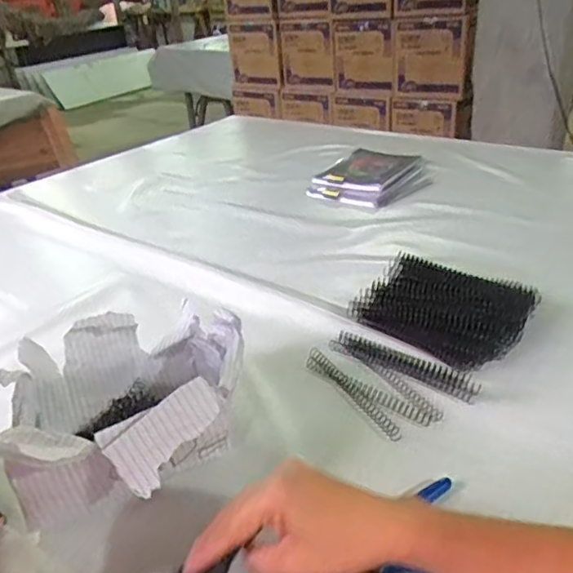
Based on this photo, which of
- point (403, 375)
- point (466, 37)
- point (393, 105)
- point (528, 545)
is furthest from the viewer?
point (393, 105)

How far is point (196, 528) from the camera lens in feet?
1.533

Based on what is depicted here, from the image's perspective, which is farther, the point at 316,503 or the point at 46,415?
the point at 46,415

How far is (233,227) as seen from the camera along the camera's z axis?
93.3 cm

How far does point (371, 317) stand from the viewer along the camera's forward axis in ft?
2.114

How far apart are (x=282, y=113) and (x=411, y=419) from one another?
1.984 metres

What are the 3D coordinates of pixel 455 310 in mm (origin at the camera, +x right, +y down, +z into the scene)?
(188, 27, 601)

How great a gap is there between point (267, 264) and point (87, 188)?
0.563m

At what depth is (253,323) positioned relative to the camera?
0.689 meters

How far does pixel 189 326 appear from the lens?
53.5cm

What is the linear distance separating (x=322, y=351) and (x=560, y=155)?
778mm

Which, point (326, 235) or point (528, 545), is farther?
point (326, 235)

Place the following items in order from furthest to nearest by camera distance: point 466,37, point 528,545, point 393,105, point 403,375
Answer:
point 393,105 > point 466,37 > point 403,375 > point 528,545

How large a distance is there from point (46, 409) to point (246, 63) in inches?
83.32

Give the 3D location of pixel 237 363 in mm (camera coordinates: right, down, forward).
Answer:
(-42, 65, 453)

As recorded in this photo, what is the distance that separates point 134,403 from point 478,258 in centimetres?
57.8

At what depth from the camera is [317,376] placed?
592 mm

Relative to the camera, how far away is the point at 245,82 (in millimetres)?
2356

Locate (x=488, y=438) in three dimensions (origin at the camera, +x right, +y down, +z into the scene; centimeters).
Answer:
(18.4, 13.9, 49.1)

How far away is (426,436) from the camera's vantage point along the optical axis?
50.0 cm

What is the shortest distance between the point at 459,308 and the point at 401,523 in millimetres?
325

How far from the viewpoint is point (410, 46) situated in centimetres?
191.2
